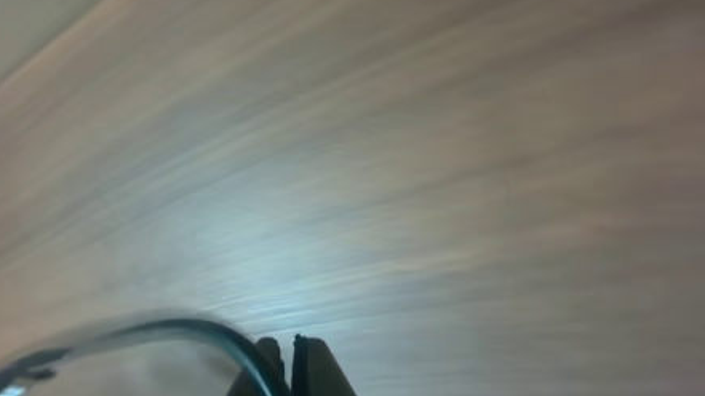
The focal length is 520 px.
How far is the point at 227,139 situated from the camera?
1.393 ft

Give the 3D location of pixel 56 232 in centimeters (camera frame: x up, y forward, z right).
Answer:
(-3.8, 53.2, -32.1)

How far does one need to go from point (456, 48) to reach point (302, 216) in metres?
0.155

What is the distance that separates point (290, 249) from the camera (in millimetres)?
377

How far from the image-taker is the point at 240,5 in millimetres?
441

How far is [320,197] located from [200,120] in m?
0.150

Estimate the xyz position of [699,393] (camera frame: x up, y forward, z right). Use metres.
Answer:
(-0.088, 0.256, 0.155)

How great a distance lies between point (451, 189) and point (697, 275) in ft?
0.413

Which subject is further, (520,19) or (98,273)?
(98,273)

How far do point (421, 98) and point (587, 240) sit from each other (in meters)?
0.130

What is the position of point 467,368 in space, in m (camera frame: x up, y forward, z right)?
(-0.096, 0.306, 0.064)

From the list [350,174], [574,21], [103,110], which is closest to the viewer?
[574,21]

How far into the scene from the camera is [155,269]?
44.5 cm

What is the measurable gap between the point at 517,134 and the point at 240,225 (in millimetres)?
213

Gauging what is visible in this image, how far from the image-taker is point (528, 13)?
0.318m

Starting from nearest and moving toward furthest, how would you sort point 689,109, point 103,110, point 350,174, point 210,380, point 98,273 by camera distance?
1. point 689,109
2. point 350,174
3. point 210,380
4. point 98,273
5. point 103,110

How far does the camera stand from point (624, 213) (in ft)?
0.919

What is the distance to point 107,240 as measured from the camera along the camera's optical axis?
1.591 feet

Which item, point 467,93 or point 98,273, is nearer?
point 467,93

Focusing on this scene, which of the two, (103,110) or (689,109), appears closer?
(689,109)

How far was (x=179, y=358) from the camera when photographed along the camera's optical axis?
415mm

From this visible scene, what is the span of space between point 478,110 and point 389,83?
0.066m

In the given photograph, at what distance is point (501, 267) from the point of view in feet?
1.001
